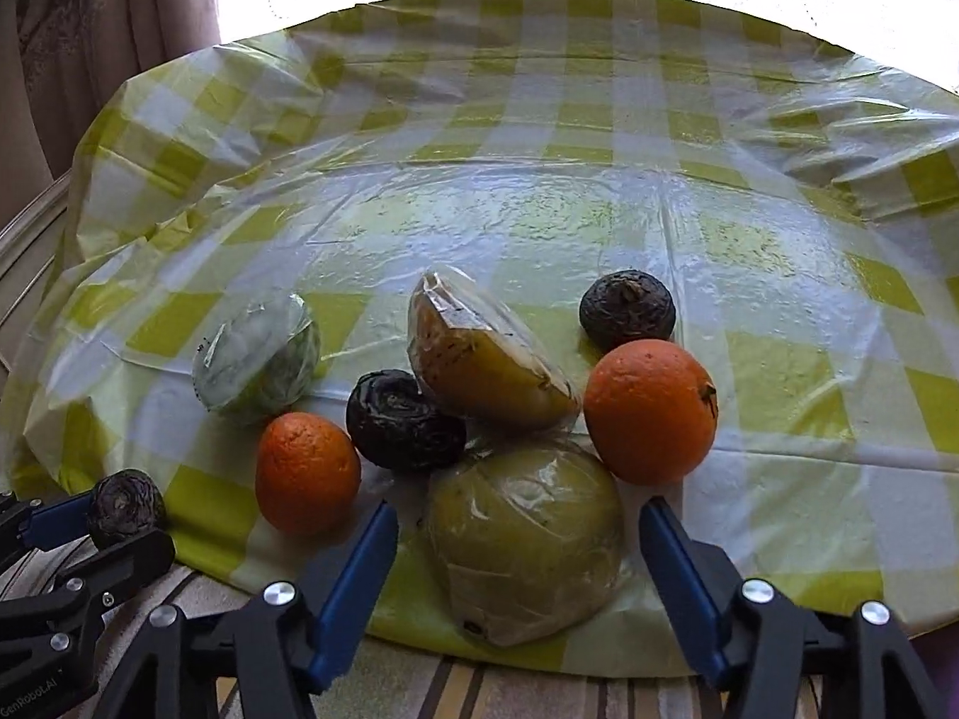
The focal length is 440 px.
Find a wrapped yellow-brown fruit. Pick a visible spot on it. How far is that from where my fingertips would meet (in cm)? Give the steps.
Where the fingertips would meet: pixel (524, 517), depth ≈ 12.9 cm
Wrapped yellow-brown fruit: pixel (487, 363), depth ≈ 10.9 cm
Ahead = object depth - fingertip depth = 10.9 - 12.9 = -2.0 cm
Right of the fingertips ≈ -0.9 cm
Down from the fingertips ≈ -4.5 cm
Total distance = √(ahead² + right² + down²) = √((-2.0)² + (-0.9)² + (-4.5)²) = 5.0 cm
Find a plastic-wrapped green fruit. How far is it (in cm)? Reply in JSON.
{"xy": [526, 540], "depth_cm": 10.3}
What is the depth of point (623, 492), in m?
0.136
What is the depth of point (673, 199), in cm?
26.3
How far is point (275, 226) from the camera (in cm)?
26.9
